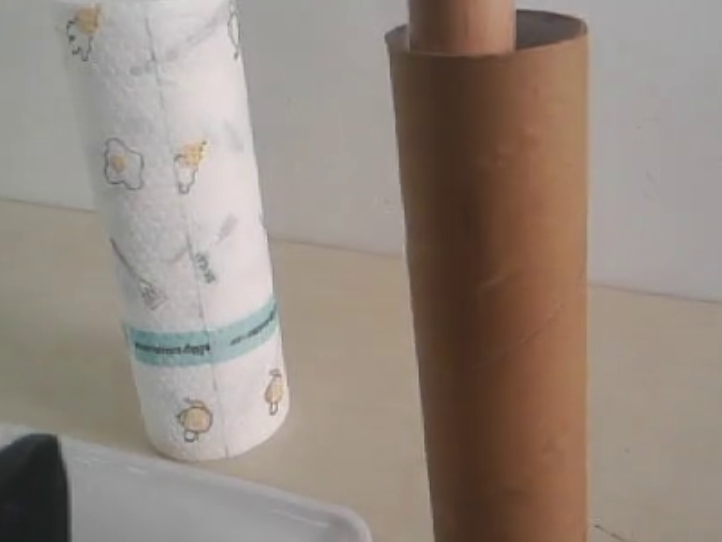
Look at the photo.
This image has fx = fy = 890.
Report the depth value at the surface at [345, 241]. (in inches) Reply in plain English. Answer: The camera sees the surface at [345, 241] at a depth of 28.2 inches.
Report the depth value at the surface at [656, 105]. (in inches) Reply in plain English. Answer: The distance from the camera to the surface at [656, 105] is 21.8 inches.
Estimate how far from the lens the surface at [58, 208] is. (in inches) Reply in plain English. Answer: Looking through the camera, the surface at [58, 208] is about 33.3 inches away.
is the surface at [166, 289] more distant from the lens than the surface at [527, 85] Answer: yes
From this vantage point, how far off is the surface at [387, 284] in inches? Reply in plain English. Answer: The depth of the surface at [387, 284] is 26.1 inches.
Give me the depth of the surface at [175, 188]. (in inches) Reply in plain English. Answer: The surface at [175, 188] lies at roughly 17.0 inches from the camera.
